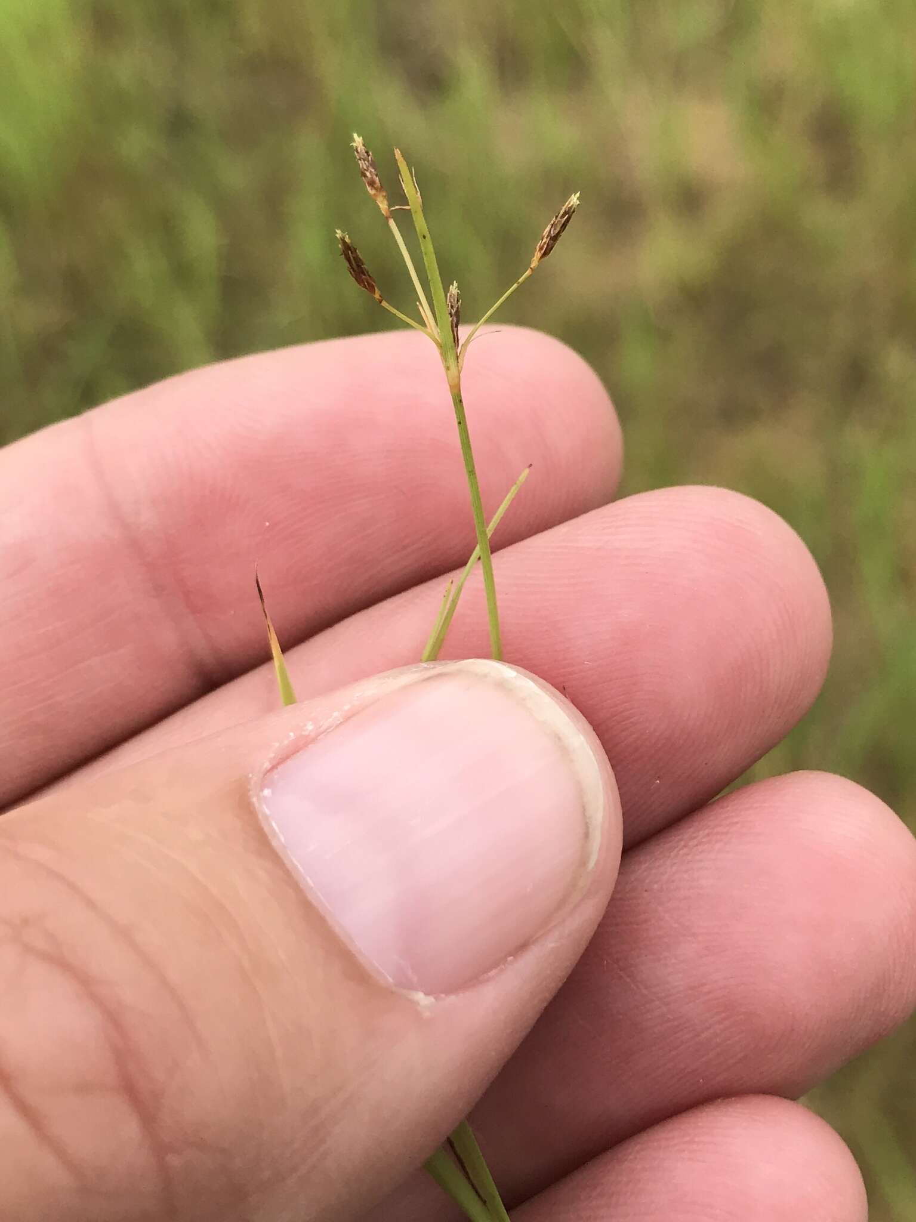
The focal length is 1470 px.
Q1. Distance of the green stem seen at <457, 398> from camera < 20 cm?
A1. Yep

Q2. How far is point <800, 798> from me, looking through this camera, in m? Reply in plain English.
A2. The range from the camera to point <800, 798> is 0.119 m.

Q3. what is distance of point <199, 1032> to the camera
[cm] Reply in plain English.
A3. Point <199, 1032> has a depth from the camera of 8.5 cm.

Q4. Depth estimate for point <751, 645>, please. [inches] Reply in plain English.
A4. Measured from the camera, point <751, 645> is 4.5 in away.

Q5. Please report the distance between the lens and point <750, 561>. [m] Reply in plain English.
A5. Looking through the camera, point <750, 561> is about 0.116 m away.

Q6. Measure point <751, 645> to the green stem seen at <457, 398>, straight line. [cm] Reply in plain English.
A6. Point <751, 645> and the green stem seen at <457, 398> are 4.0 cm apart.

